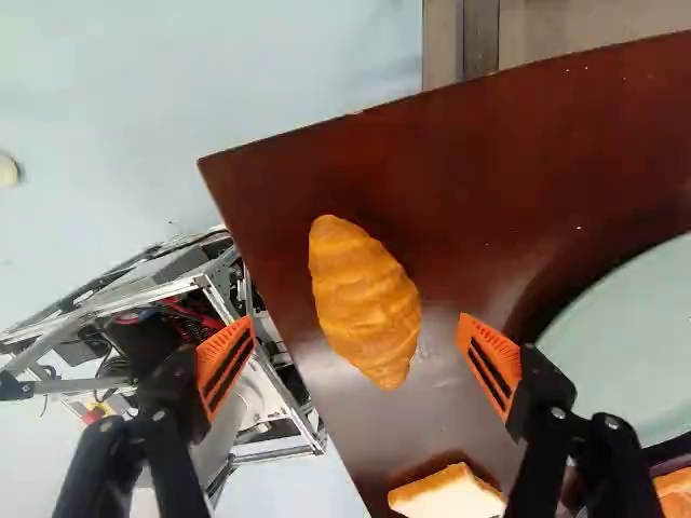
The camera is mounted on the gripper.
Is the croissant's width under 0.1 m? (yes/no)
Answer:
yes
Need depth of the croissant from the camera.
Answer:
0.152 m.
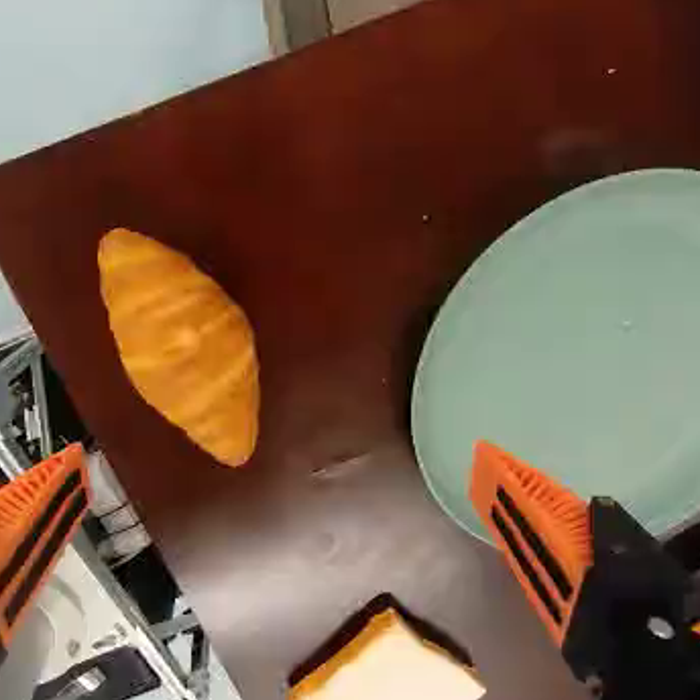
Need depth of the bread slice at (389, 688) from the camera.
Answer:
0.371 m.
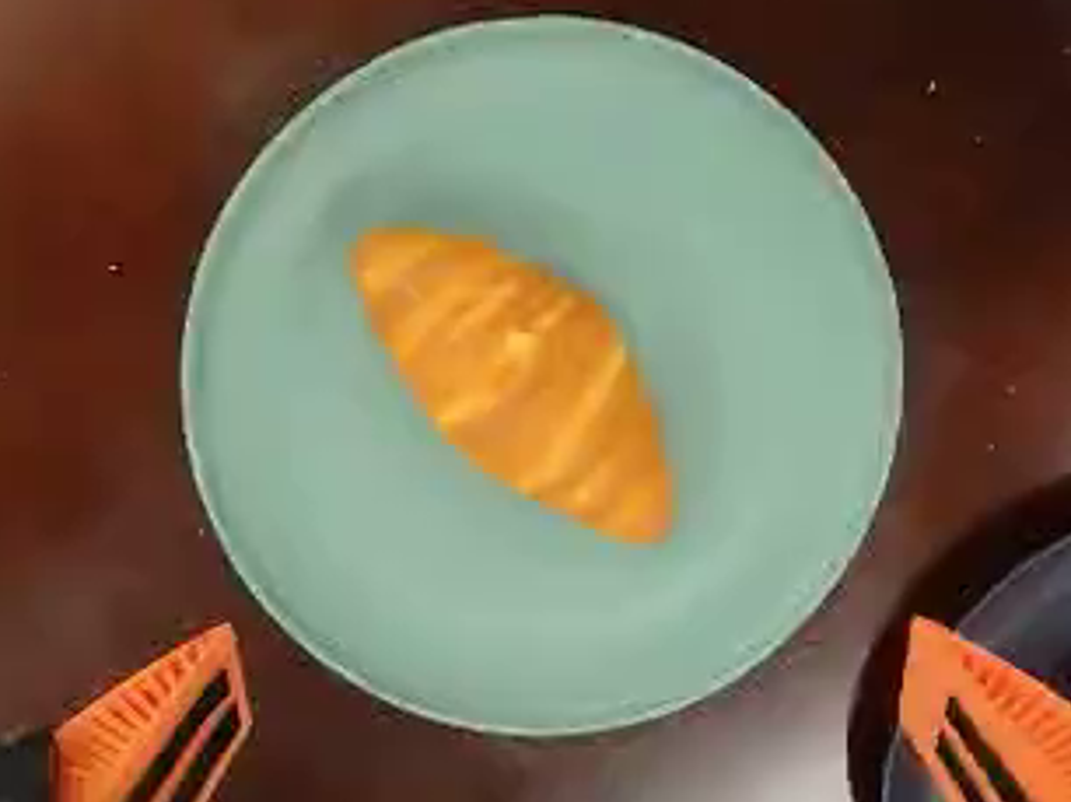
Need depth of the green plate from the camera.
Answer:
0.288 m.
